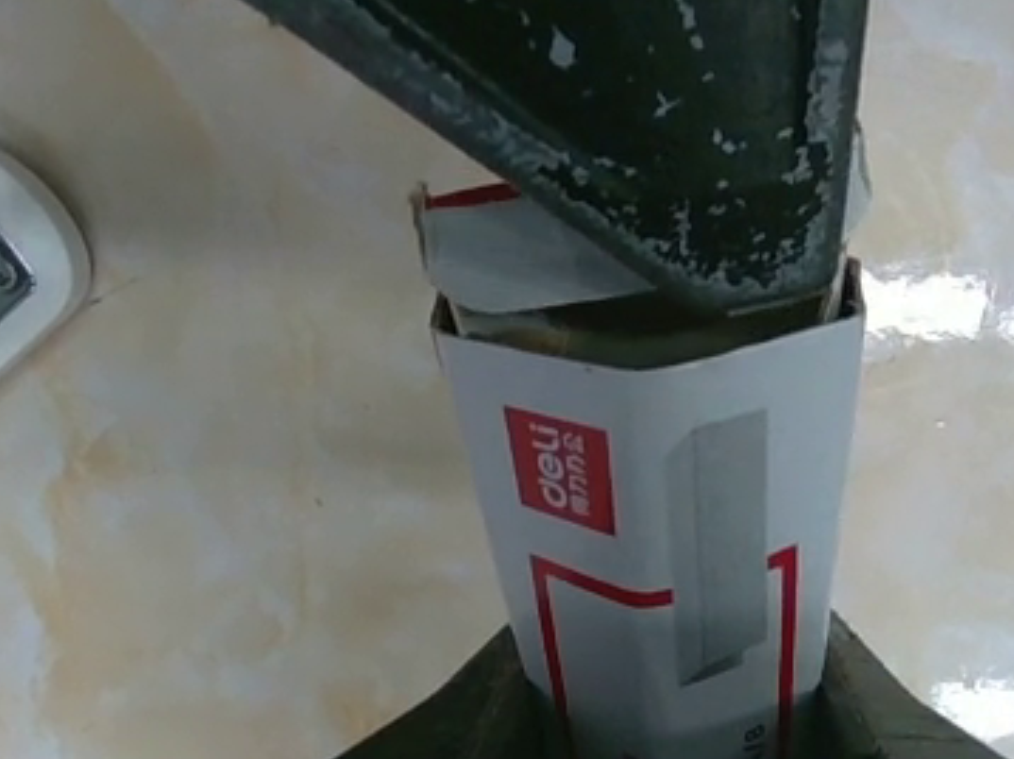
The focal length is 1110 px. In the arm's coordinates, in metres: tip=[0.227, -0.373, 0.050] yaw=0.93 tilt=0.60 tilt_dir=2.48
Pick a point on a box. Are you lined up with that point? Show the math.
Box: at (652, 448)
Where the gripper would land, going straight down: (678, 634)
Offset right in the image ≈ -0.001 m
Offset up in the image ≈ 0.039 m
Image right, in the arm's axes = (cos(yaw), sin(yaw)) = (cos(0.93), sin(0.93)) = (0.598, 0.802)
Image up, in the arm's axes = (-sin(yaw), cos(yaw)) = (-0.802, 0.598)
Move = offset right · image right + offset up · image up = -0.001 · (0.598, 0.802) + 0.039 · (-0.802, 0.598) = (-0.032, 0.023) m
Goal = tip + move = (0.227, -0.373) + (-0.032, 0.023) = (0.195, -0.350) m
Length of the move = √((-0.032)² + 0.023²) = 0.039 m
Lined up (within 0.02 m)? 0.039 ≥ 0.02, so no
